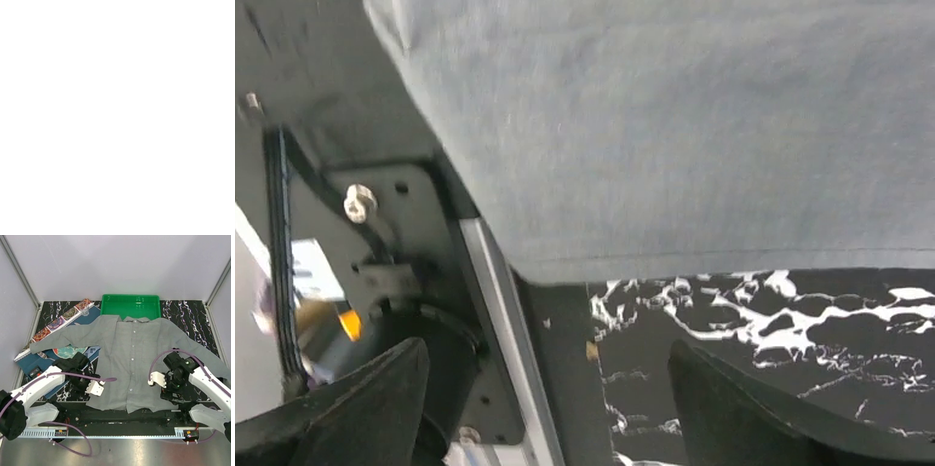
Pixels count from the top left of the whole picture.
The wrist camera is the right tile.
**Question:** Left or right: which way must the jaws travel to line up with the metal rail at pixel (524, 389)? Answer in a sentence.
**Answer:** To center on the metal rail at pixel (524, 389), the arm must translate left.

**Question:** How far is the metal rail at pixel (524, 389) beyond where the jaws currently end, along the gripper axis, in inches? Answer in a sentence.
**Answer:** The metal rail at pixel (524, 389) lies ahead of the gripper tips, along the gripper axis, by 2.2 inches.

